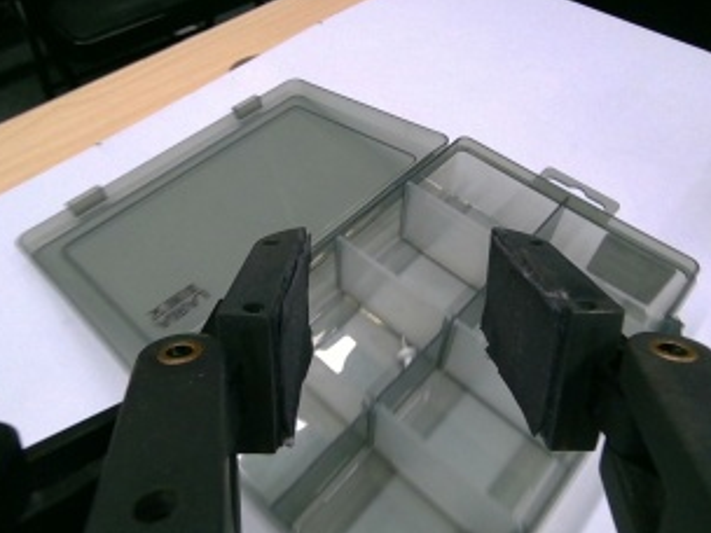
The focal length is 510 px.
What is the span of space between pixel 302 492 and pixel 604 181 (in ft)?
0.827

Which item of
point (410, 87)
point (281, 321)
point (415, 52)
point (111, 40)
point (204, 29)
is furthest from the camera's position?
point (204, 29)

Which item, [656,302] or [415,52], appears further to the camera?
[415,52]

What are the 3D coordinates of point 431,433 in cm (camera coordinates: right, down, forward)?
(3.2, 7.1, 21.3)

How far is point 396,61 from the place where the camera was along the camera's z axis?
389 millimetres

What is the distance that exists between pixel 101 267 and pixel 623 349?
251 millimetres

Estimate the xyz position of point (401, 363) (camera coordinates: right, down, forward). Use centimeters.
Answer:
(2.1, 4.5, 23.3)

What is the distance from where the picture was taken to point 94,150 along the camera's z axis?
323 mm

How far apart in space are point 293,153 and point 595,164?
0.626 feet

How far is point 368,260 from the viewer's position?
8.60 inches

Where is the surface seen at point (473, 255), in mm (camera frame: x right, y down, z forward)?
(57, -5, 245)

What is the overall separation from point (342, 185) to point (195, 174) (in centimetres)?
8.8

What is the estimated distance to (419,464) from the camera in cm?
18.0

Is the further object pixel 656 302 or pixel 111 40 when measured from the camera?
pixel 111 40

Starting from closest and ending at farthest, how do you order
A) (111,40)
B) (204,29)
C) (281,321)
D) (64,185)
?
(281,321), (64,185), (111,40), (204,29)

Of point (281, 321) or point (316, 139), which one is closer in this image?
point (281, 321)

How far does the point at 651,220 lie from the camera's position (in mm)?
291

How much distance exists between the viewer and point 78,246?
0.883 feet

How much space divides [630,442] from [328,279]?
18.9 cm

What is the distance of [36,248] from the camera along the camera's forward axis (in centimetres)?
26.6

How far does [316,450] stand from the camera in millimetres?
209

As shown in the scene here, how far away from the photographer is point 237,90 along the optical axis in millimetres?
363

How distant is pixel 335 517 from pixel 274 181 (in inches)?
7.27
